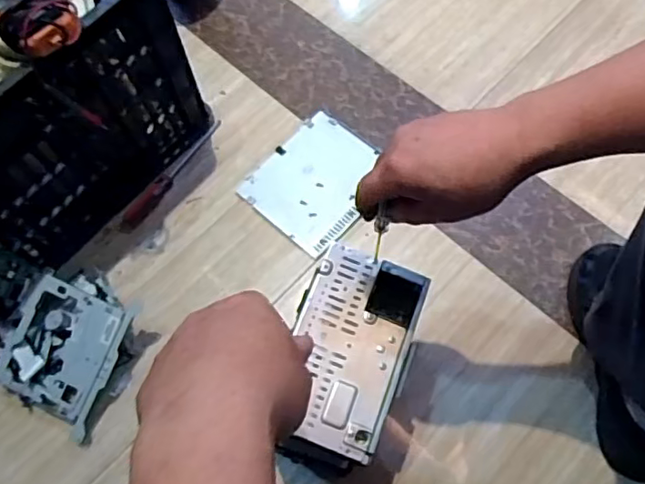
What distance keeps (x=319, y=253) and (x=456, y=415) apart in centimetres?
26.1

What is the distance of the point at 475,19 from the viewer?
903mm

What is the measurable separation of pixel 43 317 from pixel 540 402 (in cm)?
61.7

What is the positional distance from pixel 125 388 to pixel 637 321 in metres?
0.575

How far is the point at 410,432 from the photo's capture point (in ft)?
2.203

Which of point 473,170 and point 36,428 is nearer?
point 473,170

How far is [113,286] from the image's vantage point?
2.527ft

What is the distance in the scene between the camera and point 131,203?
2.642ft

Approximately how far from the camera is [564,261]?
741 millimetres

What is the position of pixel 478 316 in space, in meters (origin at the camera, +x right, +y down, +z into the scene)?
(0.194, 0.093, 0.722)

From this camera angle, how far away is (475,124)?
38.0 centimetres

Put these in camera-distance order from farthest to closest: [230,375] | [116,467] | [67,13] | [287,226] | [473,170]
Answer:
1. [287,226]
2. [116,467]
3. [67,13]
4. [473,170]
5. [230,375]

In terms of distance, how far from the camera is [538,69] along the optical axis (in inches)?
33.74

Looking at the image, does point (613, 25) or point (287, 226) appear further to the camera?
point (613, 25)

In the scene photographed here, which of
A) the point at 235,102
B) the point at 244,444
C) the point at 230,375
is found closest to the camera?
the point at 244,444

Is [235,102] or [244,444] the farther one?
[235,102]

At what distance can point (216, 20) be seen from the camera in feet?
3.055

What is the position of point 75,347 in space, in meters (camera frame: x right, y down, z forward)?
(-0.300, 0.128, 0.704)

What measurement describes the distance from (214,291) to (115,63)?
0.991ft

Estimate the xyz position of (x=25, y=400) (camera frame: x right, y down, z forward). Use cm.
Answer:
(-36.3, 19.3, 70.5)

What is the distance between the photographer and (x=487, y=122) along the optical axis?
0.378 metres

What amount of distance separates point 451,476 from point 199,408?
514 millimetres

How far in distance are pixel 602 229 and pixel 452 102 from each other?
0.898ft
